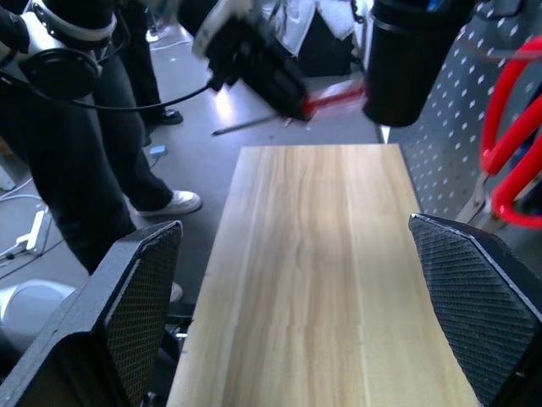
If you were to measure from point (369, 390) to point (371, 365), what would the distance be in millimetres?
23

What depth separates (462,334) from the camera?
7.7 cm

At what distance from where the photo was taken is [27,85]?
347 millimetres

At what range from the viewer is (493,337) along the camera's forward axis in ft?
0.217

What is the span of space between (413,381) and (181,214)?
1307 mm

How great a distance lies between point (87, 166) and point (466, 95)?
2.445 ft

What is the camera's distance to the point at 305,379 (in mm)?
321

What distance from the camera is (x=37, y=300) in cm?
38.8

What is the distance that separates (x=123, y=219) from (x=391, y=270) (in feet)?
2.430

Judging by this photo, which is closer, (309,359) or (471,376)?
(471,376)

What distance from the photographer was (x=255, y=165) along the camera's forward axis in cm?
59.3

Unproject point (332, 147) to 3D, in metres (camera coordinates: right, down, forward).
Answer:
(0.120, -0.099, 0.613)

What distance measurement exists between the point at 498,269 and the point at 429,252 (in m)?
0.027

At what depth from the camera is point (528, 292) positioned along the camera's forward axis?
61mm

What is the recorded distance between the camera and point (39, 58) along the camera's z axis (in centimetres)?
31.5

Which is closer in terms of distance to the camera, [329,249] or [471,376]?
[471,376]

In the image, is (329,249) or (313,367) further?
(329,249)

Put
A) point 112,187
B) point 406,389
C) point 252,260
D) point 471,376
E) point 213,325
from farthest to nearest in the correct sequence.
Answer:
point 112,187 → point 252,260 → point 213,325 → point 406,389 → point 471,376

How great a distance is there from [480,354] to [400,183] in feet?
1.571

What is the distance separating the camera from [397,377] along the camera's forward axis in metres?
0.313

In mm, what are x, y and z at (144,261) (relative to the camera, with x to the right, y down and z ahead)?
(-27, 13, 74)

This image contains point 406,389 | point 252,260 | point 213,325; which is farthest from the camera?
point 252,260

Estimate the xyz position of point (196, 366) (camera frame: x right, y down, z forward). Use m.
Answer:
(-0.072, 0.169, 0.341)
